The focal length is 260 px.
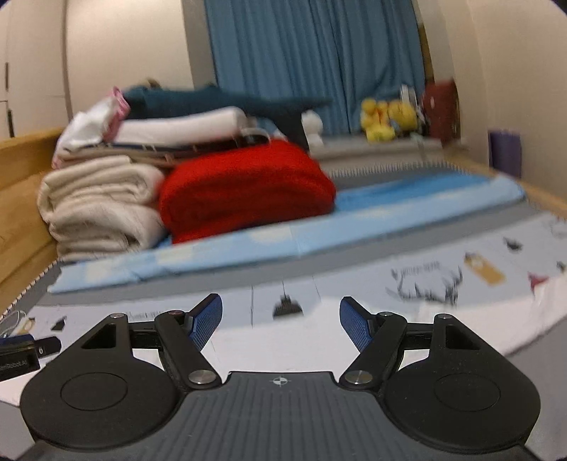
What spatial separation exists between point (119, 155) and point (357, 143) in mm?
1209

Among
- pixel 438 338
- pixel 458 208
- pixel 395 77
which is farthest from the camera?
pixel 395 77

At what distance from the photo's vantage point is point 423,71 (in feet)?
5.387

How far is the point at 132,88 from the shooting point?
33.41 inches

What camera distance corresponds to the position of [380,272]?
0.559 meters

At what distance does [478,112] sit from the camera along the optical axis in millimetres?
1133

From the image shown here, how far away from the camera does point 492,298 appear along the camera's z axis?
0.391m

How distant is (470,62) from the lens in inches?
40.16

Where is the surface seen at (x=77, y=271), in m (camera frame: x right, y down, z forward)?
(-0.751, 0.125, 0.763)

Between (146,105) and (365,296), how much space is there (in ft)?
3.386

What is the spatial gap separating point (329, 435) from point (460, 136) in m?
1.742

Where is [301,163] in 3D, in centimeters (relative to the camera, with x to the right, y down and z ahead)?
(6.6, -23.7, 82.5)

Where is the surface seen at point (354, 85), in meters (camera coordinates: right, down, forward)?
(0.586, -1.202, 1.797)

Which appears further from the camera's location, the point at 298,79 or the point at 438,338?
the point at 298,79

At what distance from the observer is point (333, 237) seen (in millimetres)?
723

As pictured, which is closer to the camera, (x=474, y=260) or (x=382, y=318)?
(x=382, y=318)

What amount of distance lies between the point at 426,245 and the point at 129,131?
3.526ft

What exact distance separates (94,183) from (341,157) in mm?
1160

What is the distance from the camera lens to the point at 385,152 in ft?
4.287

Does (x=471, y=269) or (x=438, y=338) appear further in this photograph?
(x=471, y=269)

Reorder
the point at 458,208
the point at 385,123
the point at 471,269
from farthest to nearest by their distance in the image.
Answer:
the point at 385,123 → the point at 458,208 → the point at 471,269

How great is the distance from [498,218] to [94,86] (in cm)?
201.8

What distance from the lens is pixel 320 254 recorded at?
68.0cm
